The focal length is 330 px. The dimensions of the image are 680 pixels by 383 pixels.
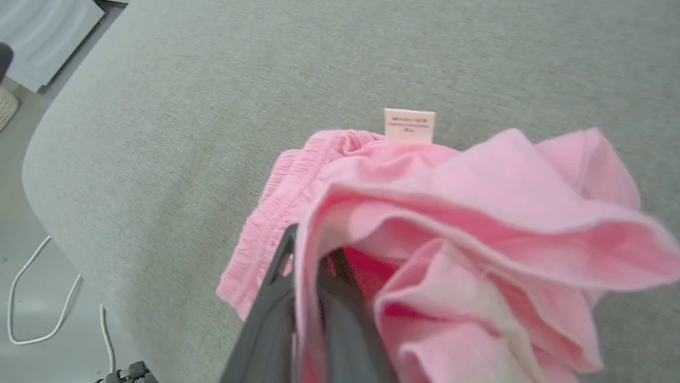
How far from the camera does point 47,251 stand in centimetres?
86.2

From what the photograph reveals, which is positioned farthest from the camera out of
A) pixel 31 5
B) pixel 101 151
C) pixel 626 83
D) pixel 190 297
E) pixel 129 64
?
pixel 31 5

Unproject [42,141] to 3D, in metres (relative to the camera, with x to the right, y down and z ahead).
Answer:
(-0.403, -0.068, 0.404)

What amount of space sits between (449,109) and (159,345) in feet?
0.897

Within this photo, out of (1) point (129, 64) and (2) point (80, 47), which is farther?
(2) point (80, 47)

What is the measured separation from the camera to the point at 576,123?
19.6cm

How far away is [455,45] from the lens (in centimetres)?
24.4

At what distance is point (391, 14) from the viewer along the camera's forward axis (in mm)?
279

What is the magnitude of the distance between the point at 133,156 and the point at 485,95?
1.038 feet

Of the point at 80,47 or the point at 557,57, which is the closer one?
the point at 557,57

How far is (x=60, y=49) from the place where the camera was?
3.985 feet

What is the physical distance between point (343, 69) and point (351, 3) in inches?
3.26

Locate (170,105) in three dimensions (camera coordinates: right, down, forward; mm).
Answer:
(-171, -87, 318)

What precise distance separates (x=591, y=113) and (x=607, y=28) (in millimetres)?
72

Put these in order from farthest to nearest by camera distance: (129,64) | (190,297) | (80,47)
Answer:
(80,47)
(129,64)
(190,297)

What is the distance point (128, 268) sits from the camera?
27.5cm

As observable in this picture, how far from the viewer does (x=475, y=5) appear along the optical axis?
0.850ft

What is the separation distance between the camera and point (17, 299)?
0.840 meters

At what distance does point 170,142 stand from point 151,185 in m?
0.044

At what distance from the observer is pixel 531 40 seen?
23.0cm

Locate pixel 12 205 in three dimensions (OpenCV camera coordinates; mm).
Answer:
(-1130, 48, 1014)

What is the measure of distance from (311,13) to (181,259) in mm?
251

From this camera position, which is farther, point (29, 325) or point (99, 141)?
point (29, 325)
